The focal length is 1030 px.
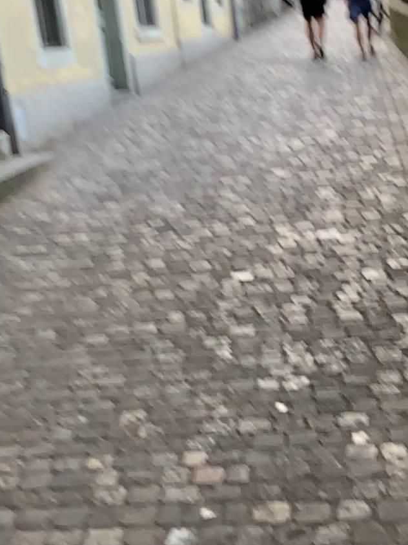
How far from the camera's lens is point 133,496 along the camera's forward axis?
9.34 feet

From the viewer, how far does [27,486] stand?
9.75 feet

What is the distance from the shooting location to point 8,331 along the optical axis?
13.9 feet

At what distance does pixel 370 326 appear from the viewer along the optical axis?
3.84 metres

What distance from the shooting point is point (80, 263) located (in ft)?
16.5

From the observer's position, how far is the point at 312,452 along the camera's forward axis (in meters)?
2.97

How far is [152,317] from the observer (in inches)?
166
